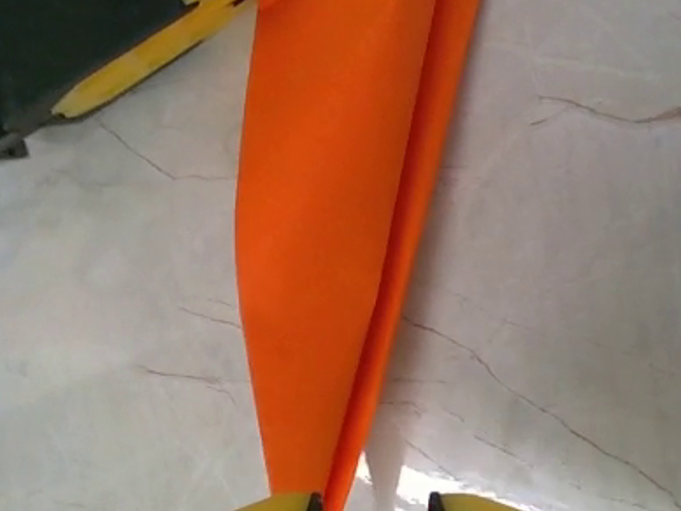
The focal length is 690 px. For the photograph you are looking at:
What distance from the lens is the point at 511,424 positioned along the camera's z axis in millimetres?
132

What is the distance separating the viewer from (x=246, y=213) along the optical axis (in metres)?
0.141

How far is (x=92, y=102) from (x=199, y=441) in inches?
3.27

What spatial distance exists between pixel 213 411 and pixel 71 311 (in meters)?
0.053

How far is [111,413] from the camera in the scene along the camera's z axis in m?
0.184

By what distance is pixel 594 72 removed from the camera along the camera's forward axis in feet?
0.402

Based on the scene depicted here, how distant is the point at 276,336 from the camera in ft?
0.458

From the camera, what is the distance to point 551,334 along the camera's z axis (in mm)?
128

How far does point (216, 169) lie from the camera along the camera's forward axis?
0.164 metres

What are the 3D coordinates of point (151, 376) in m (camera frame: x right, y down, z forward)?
(-0.048, 0.031, 0.177)

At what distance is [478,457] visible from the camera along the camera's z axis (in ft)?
0.444

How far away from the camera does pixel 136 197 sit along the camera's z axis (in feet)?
0.581

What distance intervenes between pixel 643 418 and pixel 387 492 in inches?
2.17

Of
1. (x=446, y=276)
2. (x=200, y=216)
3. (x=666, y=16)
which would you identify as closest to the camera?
(x=666, y=16)

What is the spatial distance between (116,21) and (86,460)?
4.93 inches

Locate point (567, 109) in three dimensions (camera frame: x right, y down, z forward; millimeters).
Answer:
(42, -27, 125)

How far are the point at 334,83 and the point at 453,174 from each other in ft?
0.096

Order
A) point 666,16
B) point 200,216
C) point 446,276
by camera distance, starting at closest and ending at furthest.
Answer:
point 666,16 → point 446,276 → point 200,216

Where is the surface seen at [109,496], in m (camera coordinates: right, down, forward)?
(-0.062, 0.065, 0.186)

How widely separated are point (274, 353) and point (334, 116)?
4.9 cm

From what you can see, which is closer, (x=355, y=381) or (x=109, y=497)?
(x=355, y=381)

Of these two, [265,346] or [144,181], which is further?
[144,181]
